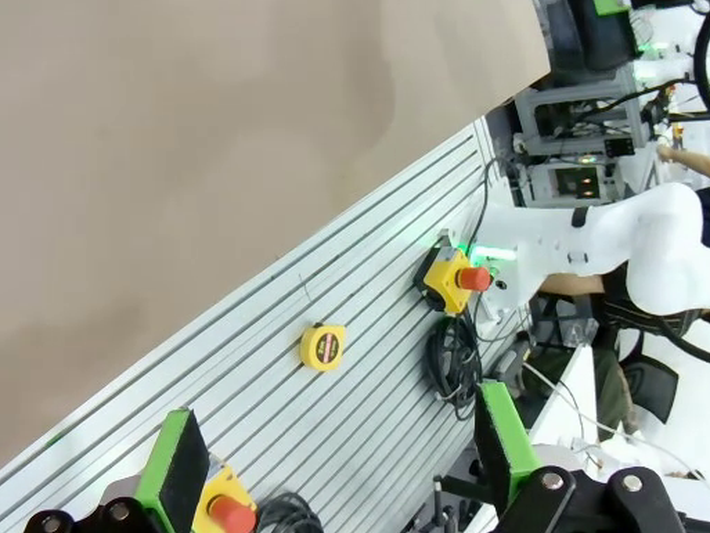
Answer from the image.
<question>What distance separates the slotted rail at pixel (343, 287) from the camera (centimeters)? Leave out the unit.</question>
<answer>68.2</answer>
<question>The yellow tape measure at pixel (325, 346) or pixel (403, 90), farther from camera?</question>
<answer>yellow tape measure at pixel (325, 346)</answer>
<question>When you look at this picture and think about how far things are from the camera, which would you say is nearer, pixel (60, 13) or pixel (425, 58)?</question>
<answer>pixel (60, 13)</answer>
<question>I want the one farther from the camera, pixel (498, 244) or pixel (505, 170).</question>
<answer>pixel (505, 170)</answer>
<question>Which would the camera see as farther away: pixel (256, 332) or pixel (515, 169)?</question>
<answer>pixel (515, 169)</answer>
